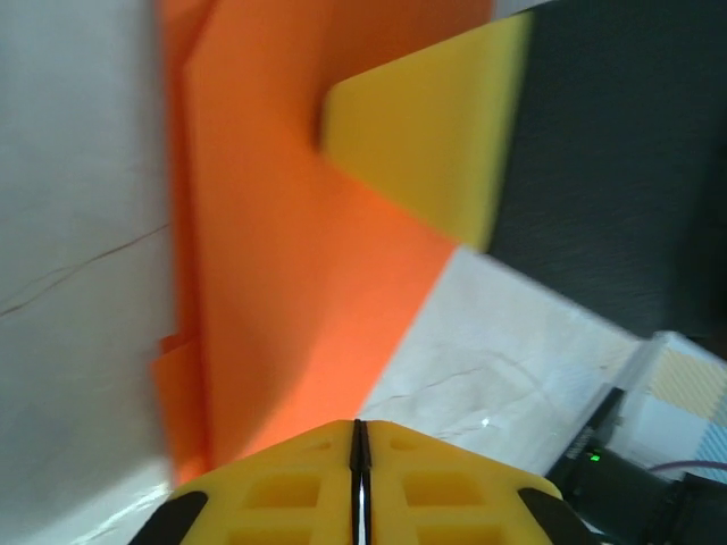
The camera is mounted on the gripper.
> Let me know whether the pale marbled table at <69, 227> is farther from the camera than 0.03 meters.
Yes
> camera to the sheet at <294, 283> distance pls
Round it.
About 10 centimeters
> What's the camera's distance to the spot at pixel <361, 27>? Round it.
About 9 centimeters
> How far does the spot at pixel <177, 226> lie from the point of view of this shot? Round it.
About 8 centimeters
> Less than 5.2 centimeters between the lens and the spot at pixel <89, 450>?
No
